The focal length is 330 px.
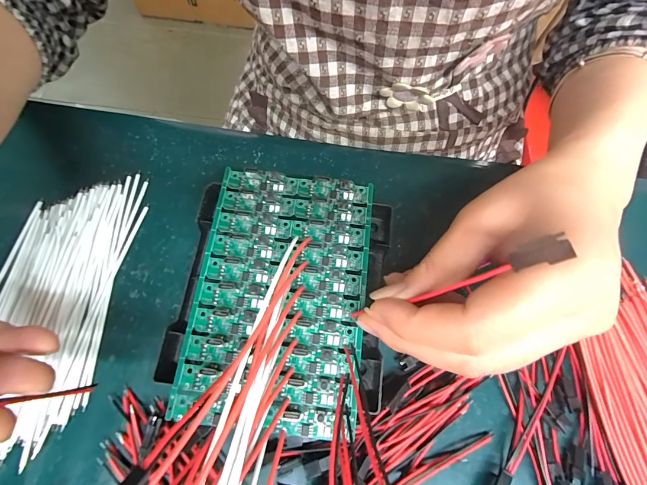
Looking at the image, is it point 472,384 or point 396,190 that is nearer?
point 472,384

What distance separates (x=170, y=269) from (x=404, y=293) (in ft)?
0.479

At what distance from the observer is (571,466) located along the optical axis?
0.562ft

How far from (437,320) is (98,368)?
186 mm

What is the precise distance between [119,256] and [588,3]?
0.365 meters

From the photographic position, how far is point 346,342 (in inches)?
6.76

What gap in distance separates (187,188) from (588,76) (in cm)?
27.6

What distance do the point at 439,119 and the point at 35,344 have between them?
0.314 metres

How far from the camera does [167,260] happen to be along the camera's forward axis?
20.9 cm

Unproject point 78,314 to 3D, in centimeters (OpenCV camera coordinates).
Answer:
(-14.3, 4.2, 19.2)

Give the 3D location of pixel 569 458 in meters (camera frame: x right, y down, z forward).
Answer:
(0.130, 0.114, 0.174)

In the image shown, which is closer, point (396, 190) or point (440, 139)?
point (396, 190)

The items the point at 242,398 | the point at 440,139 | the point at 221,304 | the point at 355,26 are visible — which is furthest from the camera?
the point at 440,139

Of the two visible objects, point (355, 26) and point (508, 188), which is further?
point (355, 26)

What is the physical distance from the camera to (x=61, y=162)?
0.756ft

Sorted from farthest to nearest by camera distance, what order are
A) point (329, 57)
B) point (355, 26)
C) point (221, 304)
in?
point (329, 57) → point (355, 26) → point (221, 304)

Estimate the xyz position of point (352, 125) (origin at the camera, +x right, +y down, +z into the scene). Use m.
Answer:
(0.025, -0.102, 0.284)

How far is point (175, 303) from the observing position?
20.2 cm

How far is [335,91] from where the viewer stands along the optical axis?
24.4 centimetres

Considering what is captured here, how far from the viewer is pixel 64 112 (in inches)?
9.66

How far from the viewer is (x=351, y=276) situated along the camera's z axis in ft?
0.604

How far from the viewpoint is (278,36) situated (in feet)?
0.698

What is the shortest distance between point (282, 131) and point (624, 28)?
0.881 feet
